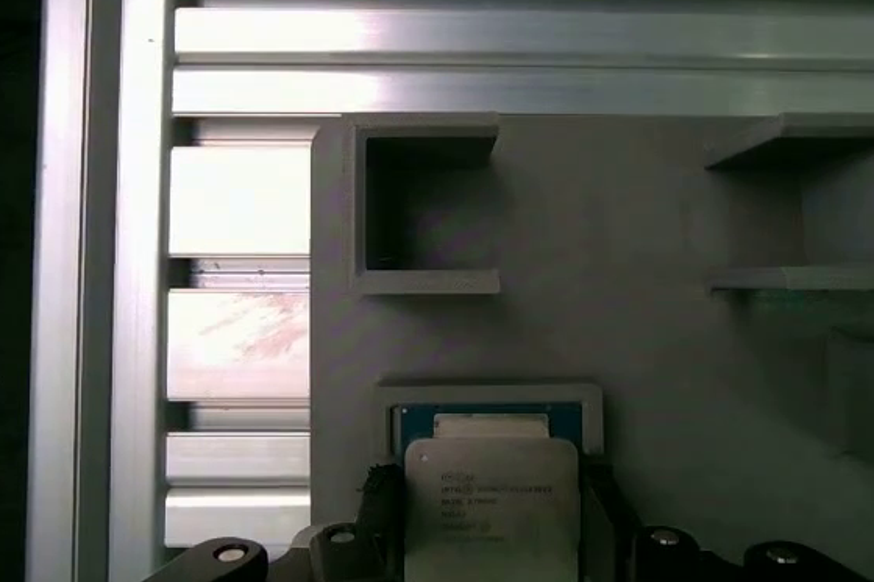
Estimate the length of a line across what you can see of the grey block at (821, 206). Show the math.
Actual size ≈ 3.8 cm
Endpoints: (821, 114), (821, 287)
Size in pixels = 287 - 114 = 173 px
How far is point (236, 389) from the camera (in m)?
0.17
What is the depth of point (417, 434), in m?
0.15
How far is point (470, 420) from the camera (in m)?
0.15
